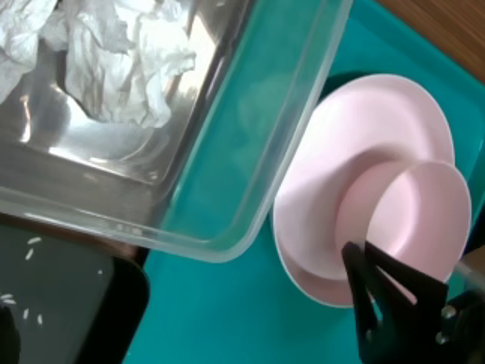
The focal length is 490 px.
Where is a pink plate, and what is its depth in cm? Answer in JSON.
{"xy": [379, 122], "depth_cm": 40.1}
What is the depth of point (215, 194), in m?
0.289
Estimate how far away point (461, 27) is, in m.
0.437
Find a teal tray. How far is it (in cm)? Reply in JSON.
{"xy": [242, 360], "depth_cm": 37.6}
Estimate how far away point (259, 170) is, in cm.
24.1
